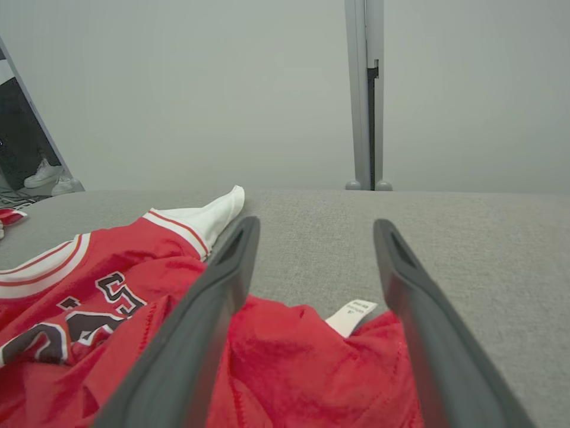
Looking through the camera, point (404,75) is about 519mm away.
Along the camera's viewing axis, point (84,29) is 721mm out.
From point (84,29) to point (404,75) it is 750mm.
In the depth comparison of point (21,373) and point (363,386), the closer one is point (363,386).
